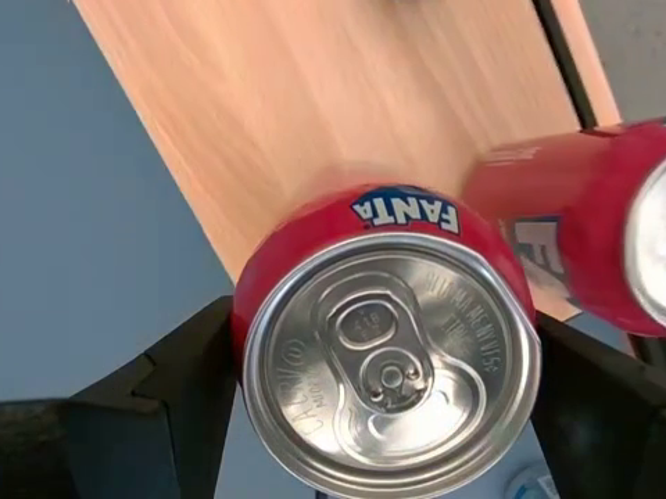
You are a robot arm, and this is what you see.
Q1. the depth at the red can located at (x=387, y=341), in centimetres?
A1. Maybe 8.1 cm.

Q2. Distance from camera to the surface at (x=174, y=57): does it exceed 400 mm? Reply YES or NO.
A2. NO

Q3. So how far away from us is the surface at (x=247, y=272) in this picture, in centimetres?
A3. About 9.1 cm from the camera.

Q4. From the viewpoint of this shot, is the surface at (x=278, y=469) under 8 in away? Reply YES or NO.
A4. NO

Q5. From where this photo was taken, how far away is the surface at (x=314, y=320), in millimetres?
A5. Close to 81 mm.

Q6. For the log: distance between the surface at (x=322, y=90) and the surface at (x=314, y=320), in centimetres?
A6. Around 16.1 cm, point to point.

